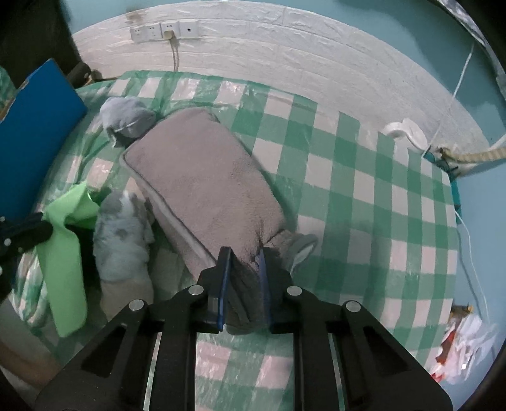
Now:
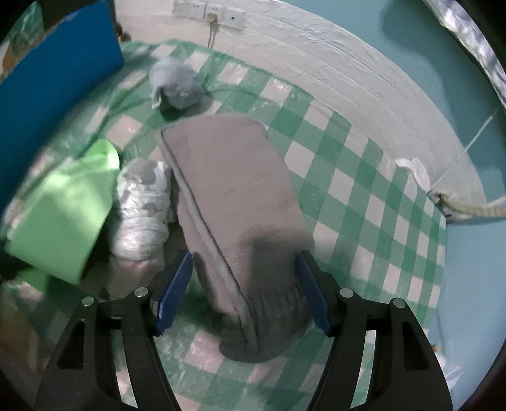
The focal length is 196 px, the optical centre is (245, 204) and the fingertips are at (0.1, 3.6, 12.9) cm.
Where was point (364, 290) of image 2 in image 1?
[368, 274]
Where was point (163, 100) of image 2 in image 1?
[119, 137]
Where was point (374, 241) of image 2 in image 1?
[370, 220]
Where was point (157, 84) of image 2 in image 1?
[104, 125]
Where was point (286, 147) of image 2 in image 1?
[251, 146]
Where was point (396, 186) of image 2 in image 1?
[383, 155]
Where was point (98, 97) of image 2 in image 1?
[71, 147]
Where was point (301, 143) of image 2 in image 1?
[267, 138]
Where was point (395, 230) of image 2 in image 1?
[392, 202]
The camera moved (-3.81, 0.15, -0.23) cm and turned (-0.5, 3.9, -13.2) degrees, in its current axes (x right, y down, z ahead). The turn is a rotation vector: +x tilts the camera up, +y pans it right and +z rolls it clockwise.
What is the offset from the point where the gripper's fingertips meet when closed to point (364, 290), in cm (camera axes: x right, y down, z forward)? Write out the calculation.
Match in image 1: (368, 274)
Lens distortion: too large to triangulate
Depth ≈ 17.3 cm
Right of the camera ≈ 13.4 cm
Down from the camera ≈ 9.6 cm
From the fingertips = (right, down, depth) - fingertips = (13.4, 9.6, 17.3) - (0.1, 3.6, 12.9) = (13.3, 6.0, 4.4) cm
Would closing now pinch that exact spot? no
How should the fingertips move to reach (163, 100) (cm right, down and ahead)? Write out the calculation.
Match in image 1: (119, 137)
Lens distortion: too large to triangulate
Depth ≈ 16.0 cm
Right of the camera ≈ -7.9 cm
Down from the camera ≈ -10.2 cm
From the fingertips = (right, down, depth) - fingertips = (-7.9, -10.2, 16.0) - (0.1, 3.6, 12.9) = (-8.0, -13.8, 3.1) cm
Would closing now pinch that exact spot? no
